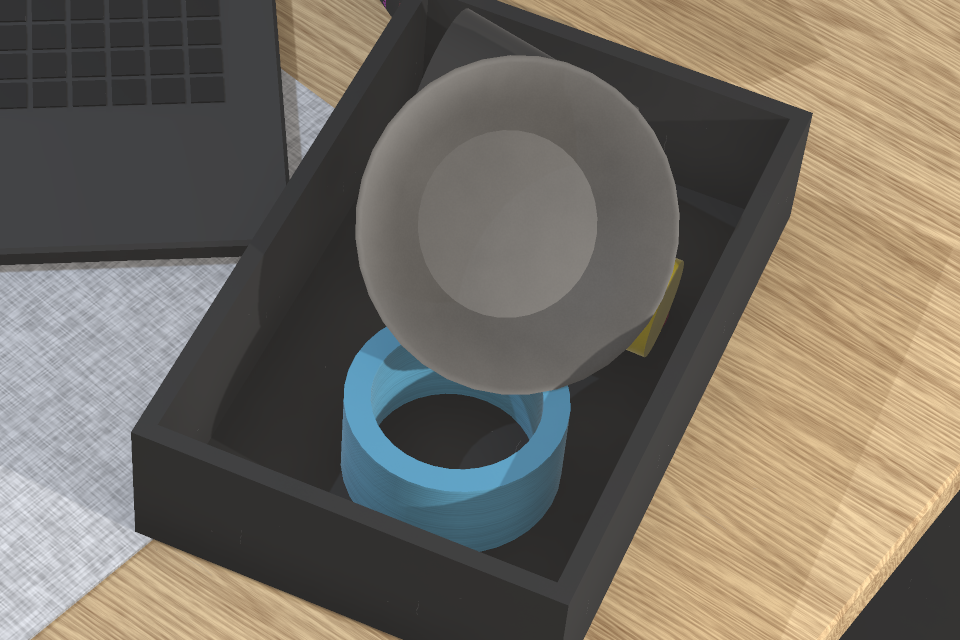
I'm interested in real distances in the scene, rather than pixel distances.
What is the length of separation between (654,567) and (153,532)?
0.726 feet

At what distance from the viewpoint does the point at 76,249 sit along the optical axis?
1.46 meters

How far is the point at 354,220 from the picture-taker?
4.904ft

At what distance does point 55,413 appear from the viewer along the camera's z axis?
141.9 cm

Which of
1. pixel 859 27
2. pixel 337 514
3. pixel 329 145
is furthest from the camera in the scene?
pixel 859 27

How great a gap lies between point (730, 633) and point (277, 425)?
0.738 feet

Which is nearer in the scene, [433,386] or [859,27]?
[433,386]

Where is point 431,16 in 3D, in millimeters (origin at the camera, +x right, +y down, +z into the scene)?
(-23, -145, 1505)

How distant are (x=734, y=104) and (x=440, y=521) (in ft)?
0.83

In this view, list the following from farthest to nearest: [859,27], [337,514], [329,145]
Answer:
[859,27] > [329,145] > [337,514]

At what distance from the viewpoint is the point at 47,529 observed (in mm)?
1380

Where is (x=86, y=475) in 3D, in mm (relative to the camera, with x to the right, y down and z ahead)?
(-175, 69, 1399)

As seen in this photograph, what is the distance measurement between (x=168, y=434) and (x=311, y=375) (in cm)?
12.8

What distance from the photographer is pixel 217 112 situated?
1519 millimetres

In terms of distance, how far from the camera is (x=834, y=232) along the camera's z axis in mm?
1515

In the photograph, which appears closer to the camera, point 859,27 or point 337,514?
point 337,514

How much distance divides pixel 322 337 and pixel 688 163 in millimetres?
200

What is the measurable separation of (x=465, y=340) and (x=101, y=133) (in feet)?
0.79

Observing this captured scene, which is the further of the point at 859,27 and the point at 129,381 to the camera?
the point at 859,27

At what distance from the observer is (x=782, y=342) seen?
1.47 m

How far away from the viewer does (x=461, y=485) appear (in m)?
1.35

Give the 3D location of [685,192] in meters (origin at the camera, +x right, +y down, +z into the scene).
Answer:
(0.099, -0.062, 1.519)

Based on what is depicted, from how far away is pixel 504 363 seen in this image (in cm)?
137.9
